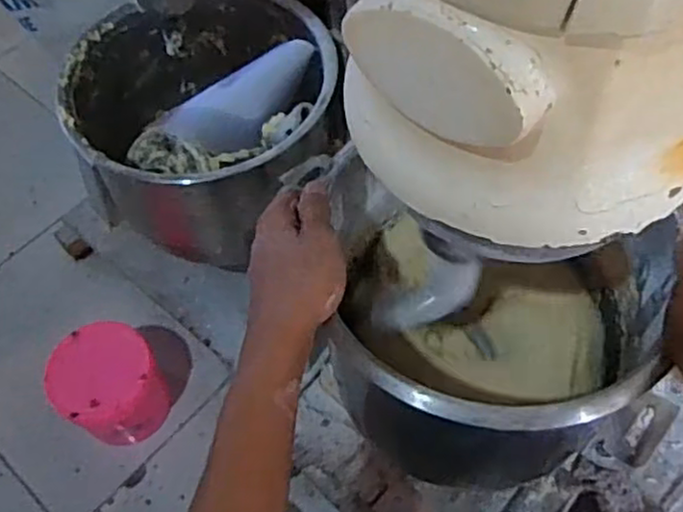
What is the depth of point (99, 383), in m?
0.79
